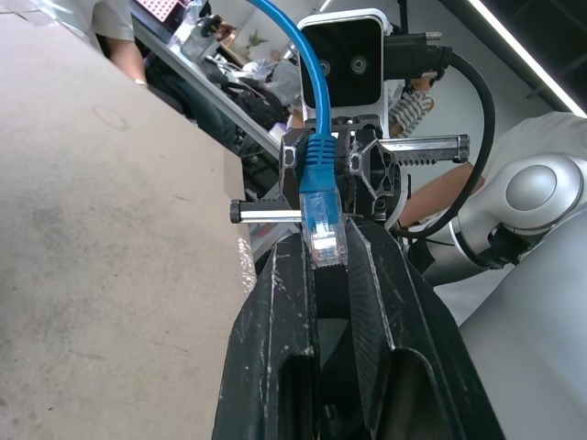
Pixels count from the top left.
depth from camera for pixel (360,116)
Roughly 18.2 cm.

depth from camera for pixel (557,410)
Roughly 19.7 cm.

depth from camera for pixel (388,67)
Roughly 16.7 cm.

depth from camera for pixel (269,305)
Roughly 6.6 cm.

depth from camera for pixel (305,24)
Roughly 17.2 cm.

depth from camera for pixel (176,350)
Roughly 26.9 cm.

